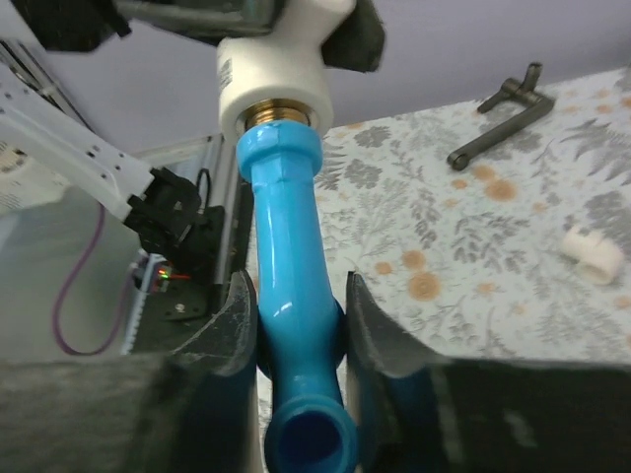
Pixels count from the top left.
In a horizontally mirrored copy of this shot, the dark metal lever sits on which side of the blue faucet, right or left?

Left.

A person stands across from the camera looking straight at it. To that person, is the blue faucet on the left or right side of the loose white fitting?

Right.

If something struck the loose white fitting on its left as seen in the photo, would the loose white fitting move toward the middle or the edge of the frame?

The edge.

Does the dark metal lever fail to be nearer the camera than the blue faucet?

Yes.

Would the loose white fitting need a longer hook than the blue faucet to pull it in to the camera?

Yes.

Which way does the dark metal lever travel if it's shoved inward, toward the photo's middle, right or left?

Left.

